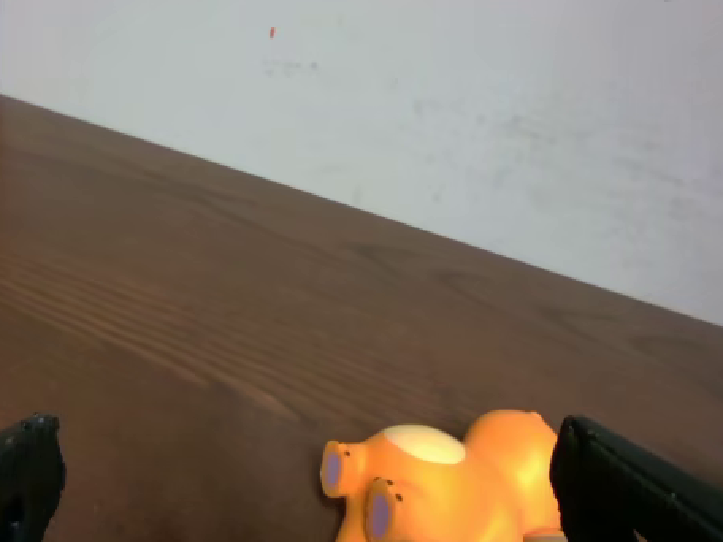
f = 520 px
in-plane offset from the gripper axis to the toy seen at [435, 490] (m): right: 0.058, then down: 0.109
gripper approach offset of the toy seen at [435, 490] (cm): 8.1
